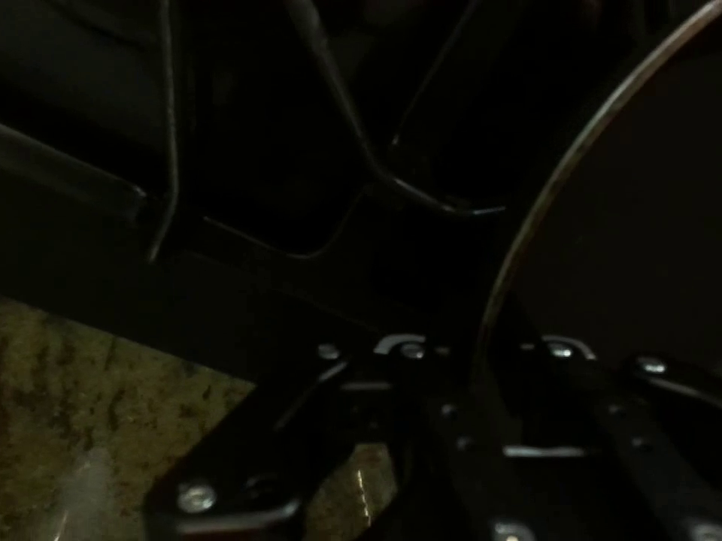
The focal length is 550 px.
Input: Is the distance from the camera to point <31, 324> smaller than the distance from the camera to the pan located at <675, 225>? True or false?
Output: False.
